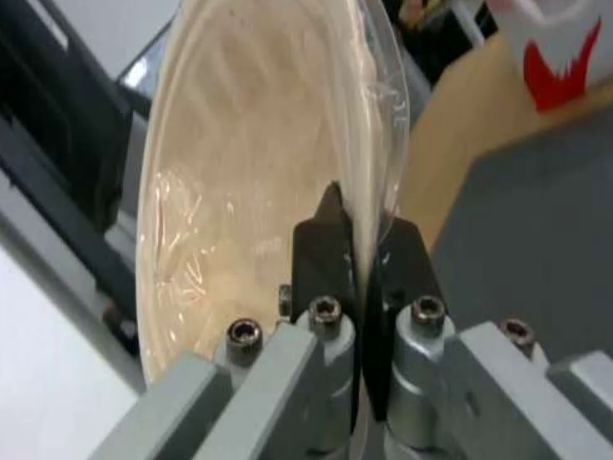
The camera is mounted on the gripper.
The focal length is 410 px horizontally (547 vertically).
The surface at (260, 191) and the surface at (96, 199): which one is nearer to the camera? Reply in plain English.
That would be the surface at (260, 191).
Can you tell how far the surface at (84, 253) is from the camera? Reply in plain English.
Its depth is about 73.1 centimetres.
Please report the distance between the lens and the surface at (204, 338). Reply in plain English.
The depth is 19.2 centimetres.
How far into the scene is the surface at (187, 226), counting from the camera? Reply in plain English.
About 20.2 centimetres.
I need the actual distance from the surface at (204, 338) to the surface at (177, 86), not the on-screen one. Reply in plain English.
About 9.0 centimetres.
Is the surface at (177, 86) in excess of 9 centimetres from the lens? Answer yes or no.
yes
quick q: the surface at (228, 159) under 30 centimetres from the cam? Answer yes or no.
yes
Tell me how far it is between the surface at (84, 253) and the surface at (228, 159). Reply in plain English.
Somewhere around 65.0 centimetres.
